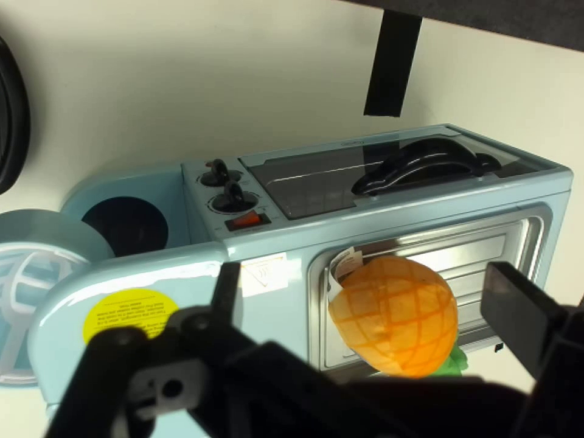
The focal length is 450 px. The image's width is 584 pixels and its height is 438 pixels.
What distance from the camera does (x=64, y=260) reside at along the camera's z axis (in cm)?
30.5

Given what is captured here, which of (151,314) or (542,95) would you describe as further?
(542,95)

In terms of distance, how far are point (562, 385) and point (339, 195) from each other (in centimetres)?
27.9

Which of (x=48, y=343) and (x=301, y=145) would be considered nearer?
(x=48, y=343)

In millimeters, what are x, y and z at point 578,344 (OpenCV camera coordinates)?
(64, 28, 103)

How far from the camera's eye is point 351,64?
0.492m

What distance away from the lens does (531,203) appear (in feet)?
1.247

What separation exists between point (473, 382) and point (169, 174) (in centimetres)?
41.3

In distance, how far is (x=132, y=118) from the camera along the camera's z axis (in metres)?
0.445

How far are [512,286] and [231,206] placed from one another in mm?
242

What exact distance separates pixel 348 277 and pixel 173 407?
0.231m

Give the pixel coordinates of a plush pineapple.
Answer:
(398, 317)

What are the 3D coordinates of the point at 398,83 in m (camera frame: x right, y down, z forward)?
(0.122, -0.156, 0.518)

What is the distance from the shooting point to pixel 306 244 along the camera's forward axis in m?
0.321

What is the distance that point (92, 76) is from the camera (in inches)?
16.43

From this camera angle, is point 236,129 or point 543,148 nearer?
point 236,129

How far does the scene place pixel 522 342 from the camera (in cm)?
13.7

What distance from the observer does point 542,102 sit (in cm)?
59.7

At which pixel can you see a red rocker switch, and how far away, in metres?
(247, 219), 0.328 metres

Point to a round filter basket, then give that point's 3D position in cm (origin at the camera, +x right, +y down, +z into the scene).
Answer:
(11, 317), at (-21.5, 7.5, 33.4)
